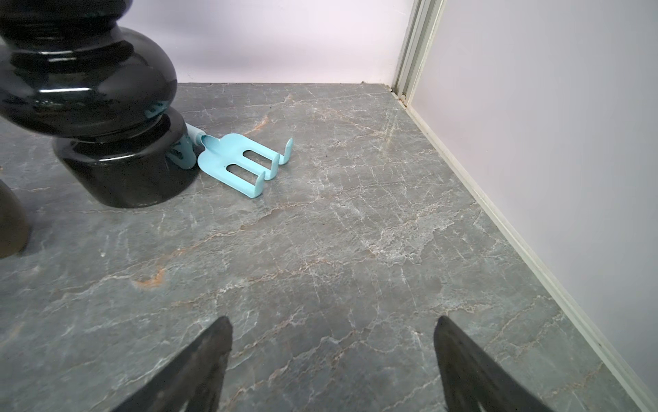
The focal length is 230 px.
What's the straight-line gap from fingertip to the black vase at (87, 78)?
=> About 7.7in.
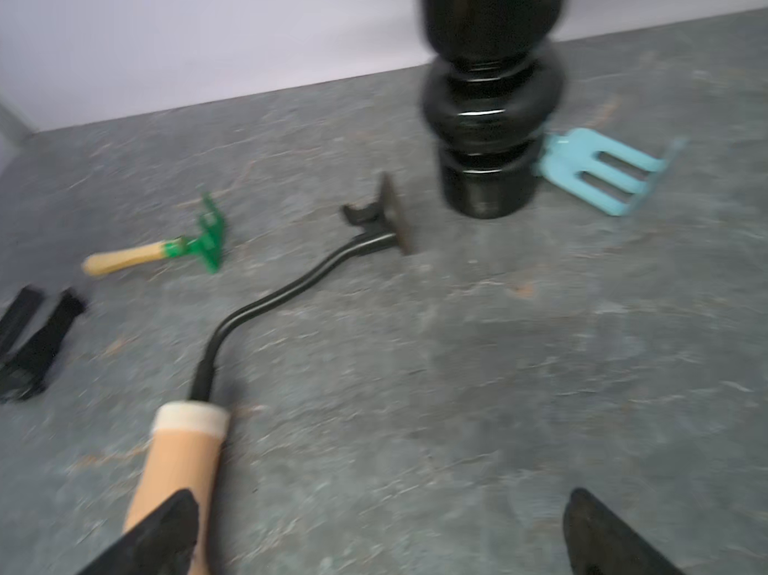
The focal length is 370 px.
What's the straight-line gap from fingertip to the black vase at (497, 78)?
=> About 9.6in.
